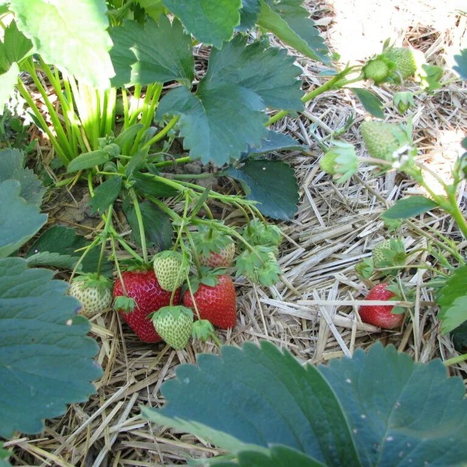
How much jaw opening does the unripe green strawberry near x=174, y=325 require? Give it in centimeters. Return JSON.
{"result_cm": 2.0}

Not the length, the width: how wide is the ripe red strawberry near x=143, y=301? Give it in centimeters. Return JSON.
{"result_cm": 3.6}

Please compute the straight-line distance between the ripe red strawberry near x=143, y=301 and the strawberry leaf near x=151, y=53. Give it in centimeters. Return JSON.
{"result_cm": 14.0}

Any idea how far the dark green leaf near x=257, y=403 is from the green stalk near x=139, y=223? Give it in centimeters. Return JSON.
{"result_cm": 15.6}

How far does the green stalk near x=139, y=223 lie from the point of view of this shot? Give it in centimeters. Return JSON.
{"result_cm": 48.2}

